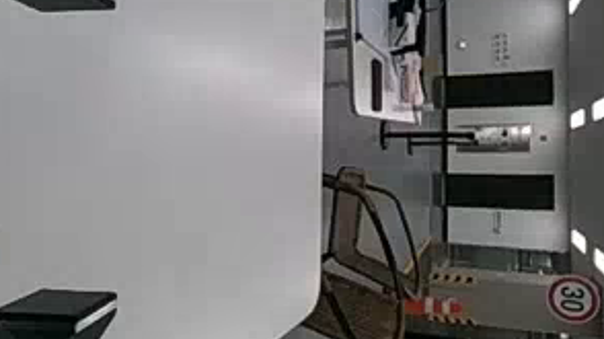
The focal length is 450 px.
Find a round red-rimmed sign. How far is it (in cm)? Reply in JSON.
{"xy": [572, 292], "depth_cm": 422.8}
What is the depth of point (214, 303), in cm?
38.9
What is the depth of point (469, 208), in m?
9.61
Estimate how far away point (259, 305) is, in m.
0.47
